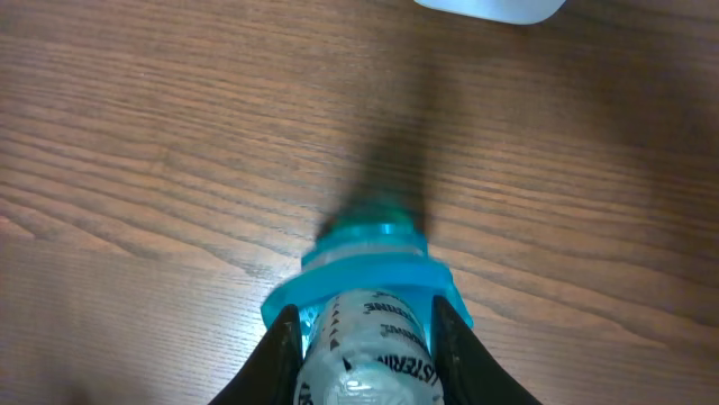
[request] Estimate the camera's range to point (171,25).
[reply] Approx. 24.1 cm
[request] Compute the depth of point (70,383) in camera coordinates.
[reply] Approx. 27.1 cm
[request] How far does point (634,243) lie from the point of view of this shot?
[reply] Approx. 23.6 cm
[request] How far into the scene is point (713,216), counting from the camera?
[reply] Approx. 23.2 cm
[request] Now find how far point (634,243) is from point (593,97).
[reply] Approx. 9.9 cm
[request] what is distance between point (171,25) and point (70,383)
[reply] Approx. 27.1 cm
